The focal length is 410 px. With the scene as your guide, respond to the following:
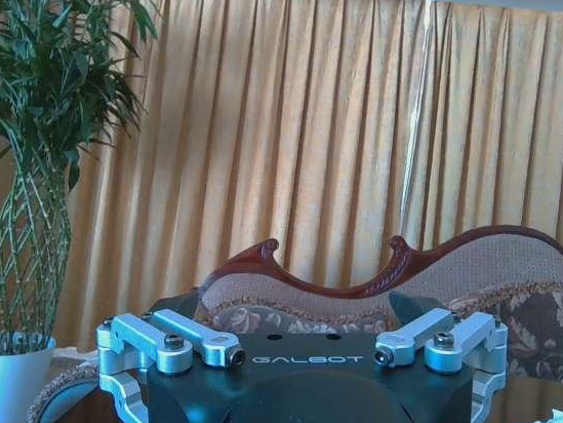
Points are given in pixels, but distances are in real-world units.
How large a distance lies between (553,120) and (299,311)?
1.905 meters

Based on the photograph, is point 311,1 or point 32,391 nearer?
point 32,391

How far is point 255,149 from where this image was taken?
7.703 feet

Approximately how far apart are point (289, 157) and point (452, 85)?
40.94 inches

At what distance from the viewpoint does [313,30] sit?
2.345 m

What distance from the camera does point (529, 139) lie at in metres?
2.340

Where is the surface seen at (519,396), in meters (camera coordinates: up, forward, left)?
(-0.239, 0.525, -0.307)

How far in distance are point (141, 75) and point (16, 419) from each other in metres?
1.819

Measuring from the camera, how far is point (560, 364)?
1.426 meters

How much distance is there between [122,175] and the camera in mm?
2359

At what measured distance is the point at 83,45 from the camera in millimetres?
1690

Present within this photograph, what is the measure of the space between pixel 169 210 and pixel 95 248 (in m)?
0.474

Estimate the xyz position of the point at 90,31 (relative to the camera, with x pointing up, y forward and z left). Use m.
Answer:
(0.793, 1.738, 0.840)

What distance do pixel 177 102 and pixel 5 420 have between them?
1733 mm

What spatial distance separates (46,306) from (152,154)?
1.011 m

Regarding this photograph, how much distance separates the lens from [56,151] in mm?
1676

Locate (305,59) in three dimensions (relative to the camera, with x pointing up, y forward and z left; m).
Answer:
(0.889, 2.339, -0.137)

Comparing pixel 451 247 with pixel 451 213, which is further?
pixel 451 213

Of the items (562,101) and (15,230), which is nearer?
(15,230)

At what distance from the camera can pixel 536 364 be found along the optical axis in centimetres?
143.2

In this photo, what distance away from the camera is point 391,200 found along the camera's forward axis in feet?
7.587
